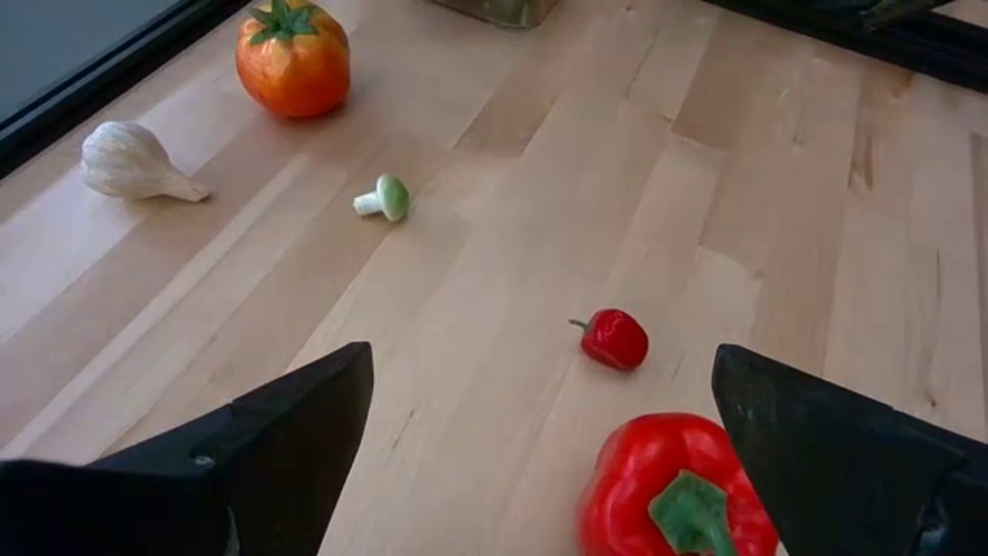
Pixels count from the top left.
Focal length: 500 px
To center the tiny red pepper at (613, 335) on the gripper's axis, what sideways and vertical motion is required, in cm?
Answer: right by 5 centimetres, then down by 7 centimetres
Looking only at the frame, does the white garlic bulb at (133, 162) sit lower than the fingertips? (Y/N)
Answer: N
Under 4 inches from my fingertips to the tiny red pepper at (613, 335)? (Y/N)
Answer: N
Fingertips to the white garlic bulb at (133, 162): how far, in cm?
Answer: 31 centimetres
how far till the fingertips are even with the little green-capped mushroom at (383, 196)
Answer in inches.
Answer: 9 inches
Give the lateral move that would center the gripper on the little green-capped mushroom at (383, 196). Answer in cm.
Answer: left by 8 centimetres
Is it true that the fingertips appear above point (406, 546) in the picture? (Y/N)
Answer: Y
